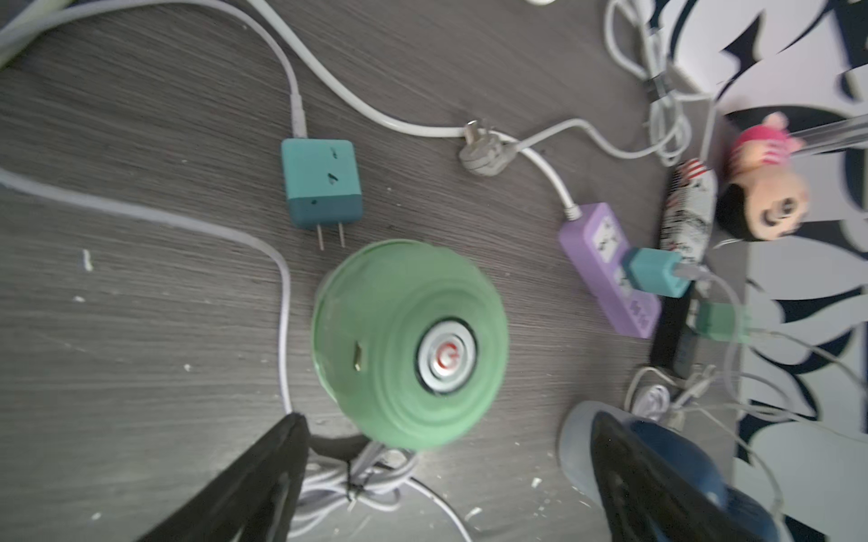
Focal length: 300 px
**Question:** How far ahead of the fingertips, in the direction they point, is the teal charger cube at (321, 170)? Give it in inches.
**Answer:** 4.6

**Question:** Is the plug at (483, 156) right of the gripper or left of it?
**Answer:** right

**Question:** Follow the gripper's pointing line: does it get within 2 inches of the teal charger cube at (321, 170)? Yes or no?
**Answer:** no

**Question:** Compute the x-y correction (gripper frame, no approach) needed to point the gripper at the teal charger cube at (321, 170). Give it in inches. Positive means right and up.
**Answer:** -2.7, 2.1

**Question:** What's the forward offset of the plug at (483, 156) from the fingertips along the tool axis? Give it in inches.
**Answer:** 7.1

